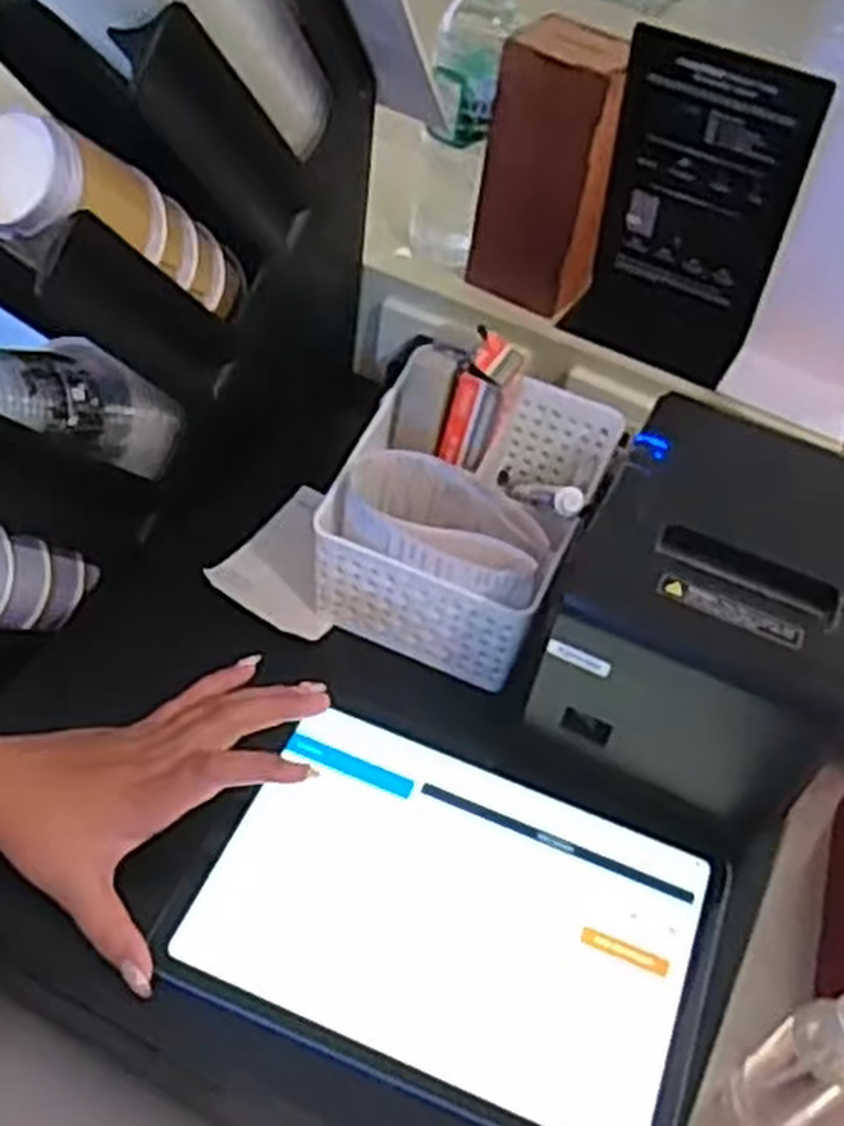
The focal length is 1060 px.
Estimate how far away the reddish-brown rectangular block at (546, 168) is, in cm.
73.6
